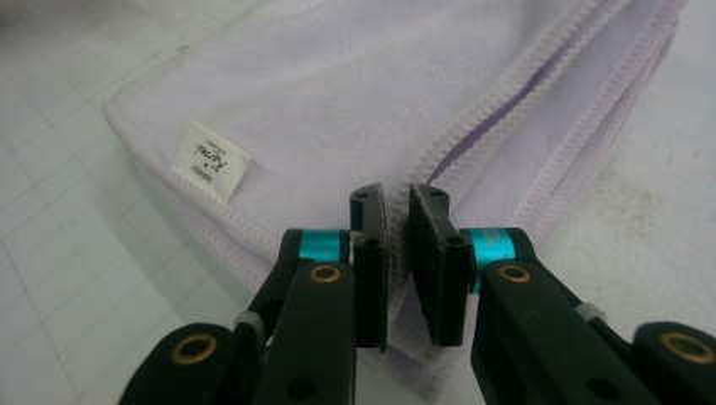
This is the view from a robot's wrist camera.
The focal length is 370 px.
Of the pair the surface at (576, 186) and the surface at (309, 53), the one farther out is the surface at (309, 53).
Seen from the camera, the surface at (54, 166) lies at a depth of 8 in.
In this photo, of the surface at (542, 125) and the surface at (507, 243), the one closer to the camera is the surface at (507, 243).
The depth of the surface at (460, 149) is 5 in.
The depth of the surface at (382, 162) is 6 in.
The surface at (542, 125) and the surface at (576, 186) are 1 in apart.
